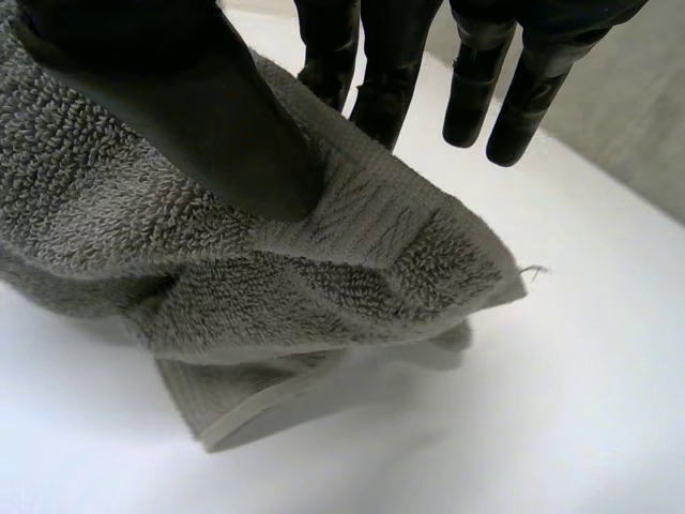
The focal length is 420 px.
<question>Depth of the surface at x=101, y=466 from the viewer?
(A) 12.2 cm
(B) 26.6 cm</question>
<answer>B</answer>
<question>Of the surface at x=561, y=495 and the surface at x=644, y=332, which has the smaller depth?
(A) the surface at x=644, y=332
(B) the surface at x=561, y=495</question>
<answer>B</answer>
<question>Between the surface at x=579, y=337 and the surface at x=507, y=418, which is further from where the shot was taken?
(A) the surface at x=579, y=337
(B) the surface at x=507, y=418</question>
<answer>A</answer>
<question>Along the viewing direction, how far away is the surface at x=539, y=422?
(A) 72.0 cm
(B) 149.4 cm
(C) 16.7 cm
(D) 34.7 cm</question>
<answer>D</answer>
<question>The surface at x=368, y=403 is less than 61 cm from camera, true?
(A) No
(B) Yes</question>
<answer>B</answer>
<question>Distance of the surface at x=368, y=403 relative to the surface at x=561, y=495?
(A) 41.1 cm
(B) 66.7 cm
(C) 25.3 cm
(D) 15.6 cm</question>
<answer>D</answer>
